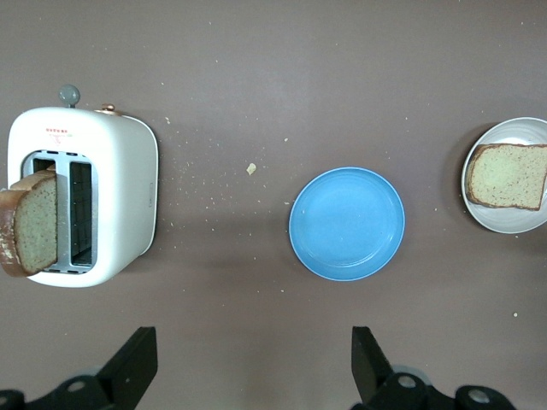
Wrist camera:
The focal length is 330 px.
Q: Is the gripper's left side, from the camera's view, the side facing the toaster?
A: Yes.
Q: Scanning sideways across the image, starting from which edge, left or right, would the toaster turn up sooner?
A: Left.
